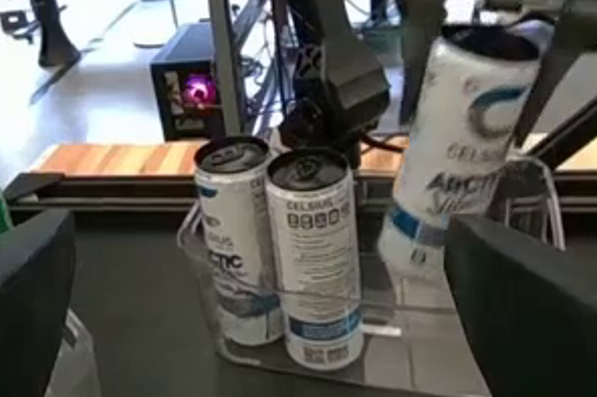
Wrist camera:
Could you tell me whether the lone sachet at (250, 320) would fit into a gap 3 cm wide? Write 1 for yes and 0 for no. I can't tell, because I don't see any lone sachet.
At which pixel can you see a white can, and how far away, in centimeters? (454, 146), 36.2 cm
